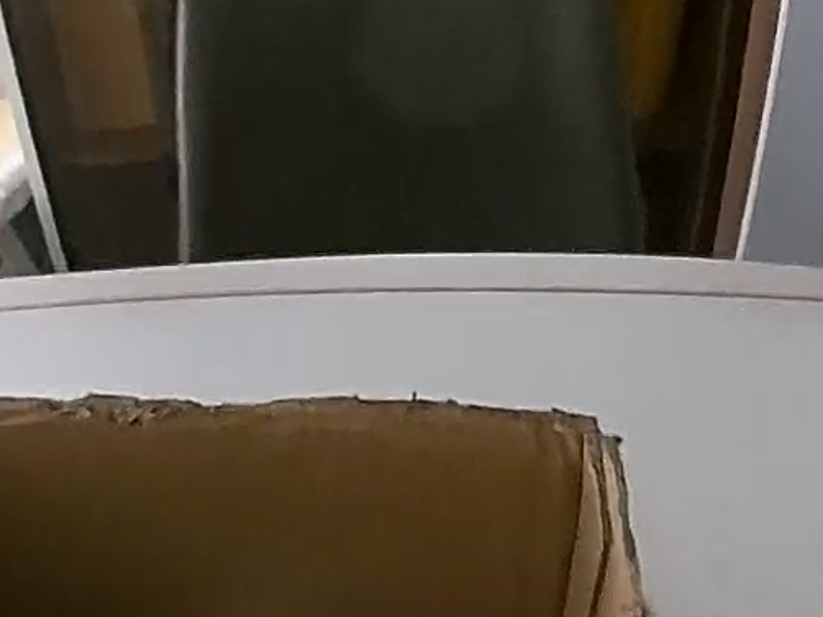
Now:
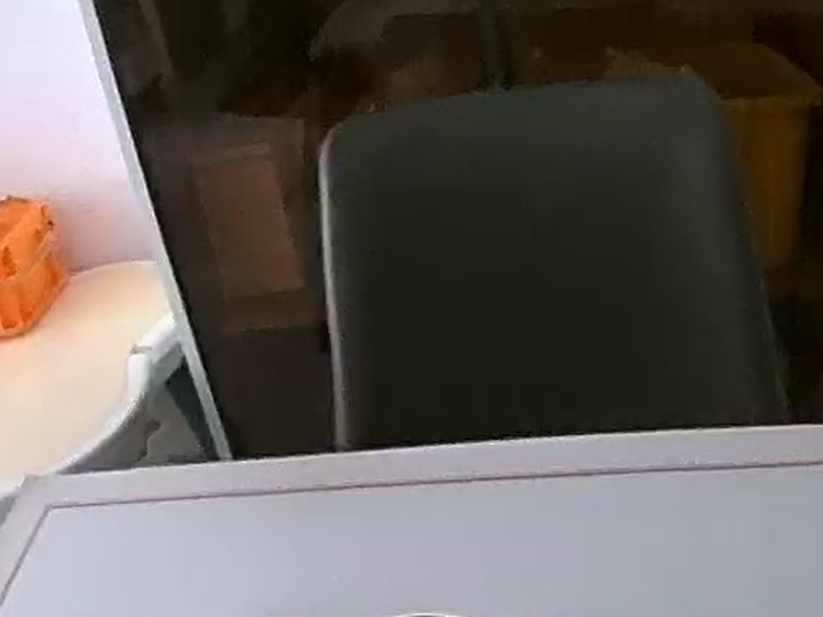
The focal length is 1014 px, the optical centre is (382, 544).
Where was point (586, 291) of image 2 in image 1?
[444, 125]
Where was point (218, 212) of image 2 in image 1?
[74, 45]
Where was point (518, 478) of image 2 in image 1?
[362, 292]
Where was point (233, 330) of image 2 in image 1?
[82, 162]
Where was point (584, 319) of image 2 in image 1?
[440, 153]
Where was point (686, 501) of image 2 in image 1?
[535, 321]
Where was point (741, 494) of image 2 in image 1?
[593, 318]
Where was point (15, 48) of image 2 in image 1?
out of view
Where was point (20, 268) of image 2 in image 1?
out of view
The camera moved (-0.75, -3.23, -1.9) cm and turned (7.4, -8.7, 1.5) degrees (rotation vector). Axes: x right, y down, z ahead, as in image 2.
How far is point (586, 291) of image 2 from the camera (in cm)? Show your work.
In image 1: (444, 125)
Lens distortion: too large to triangulate
Depth ≈ 85.6 cm
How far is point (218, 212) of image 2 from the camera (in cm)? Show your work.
In image 1: (74, 45)
Lens distortion: too large to triangulate
Depth ≈ 122.0 cm
